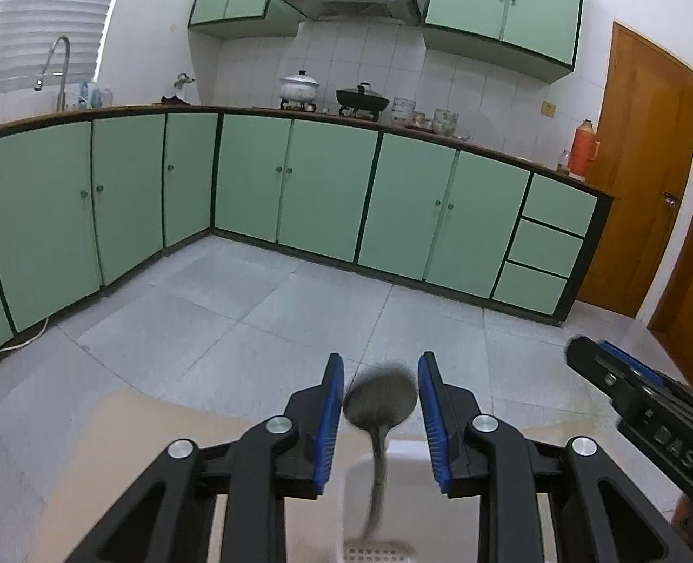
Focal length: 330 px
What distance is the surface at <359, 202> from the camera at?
~1.60 m
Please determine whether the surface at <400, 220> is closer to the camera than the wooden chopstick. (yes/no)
wooden chopstick not visible
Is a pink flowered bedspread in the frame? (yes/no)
no
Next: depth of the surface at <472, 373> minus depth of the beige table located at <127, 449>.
~0.94 m
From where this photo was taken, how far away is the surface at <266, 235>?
~1.84 m
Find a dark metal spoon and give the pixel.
<379, 403>
